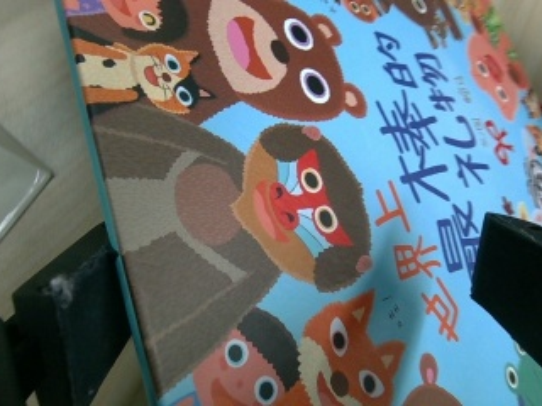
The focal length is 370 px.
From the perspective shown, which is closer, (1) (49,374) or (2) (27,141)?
(1) (49,374)

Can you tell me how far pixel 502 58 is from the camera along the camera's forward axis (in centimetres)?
22.1

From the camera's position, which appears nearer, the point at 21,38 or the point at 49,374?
the point at 49,374

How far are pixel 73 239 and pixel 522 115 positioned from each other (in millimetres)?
237

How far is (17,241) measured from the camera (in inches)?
4.90

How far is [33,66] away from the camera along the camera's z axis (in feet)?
0.46

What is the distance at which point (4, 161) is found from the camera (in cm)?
12.8

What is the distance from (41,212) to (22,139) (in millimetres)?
28

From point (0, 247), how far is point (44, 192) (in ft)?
0.07

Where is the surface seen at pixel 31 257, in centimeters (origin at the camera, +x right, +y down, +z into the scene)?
(-8.1, 1.9, 12.5)

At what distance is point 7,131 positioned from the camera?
0.13m

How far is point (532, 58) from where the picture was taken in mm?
304

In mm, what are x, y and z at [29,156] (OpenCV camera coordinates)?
(-86, -17, 131)

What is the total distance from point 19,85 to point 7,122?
0.62 inches

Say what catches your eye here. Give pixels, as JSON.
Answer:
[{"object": "cover", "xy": [278, 195]}]

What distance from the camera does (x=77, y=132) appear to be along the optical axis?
0.14 m

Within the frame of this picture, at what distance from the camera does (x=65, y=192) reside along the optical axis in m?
0.13
